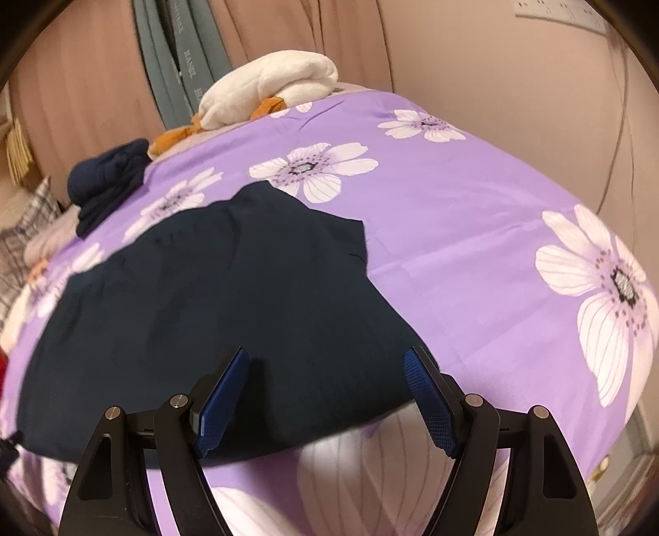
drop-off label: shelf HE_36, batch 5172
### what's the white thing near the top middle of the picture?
It's a soft, fluffy white folded or rolled cloth.

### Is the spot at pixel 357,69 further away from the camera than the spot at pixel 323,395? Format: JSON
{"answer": true}

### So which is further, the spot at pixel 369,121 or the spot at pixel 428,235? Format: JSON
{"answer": "spot at pixel 369,121"}

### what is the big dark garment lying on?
the purple flowered bedspread

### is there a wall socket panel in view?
Yes, there's a white one on the wall at the top right.

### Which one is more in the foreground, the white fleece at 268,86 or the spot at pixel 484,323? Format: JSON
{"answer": "spot at pixel 484,323"}

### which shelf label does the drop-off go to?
HE_36

